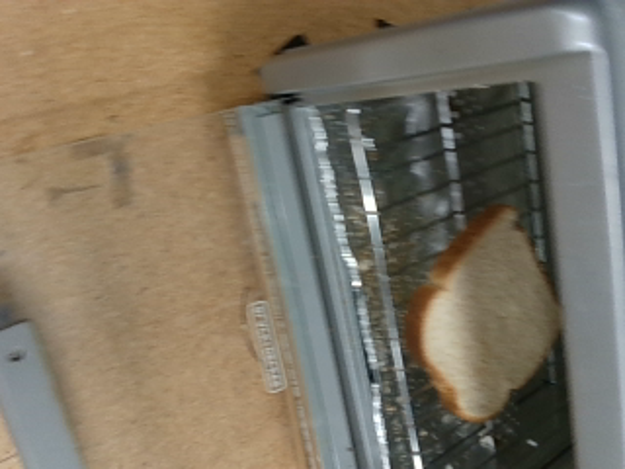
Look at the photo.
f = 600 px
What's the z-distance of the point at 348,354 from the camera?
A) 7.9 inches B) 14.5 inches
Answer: B)
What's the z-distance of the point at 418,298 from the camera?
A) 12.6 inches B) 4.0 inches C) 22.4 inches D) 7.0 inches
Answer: A)
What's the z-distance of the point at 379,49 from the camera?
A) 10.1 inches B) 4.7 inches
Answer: A)
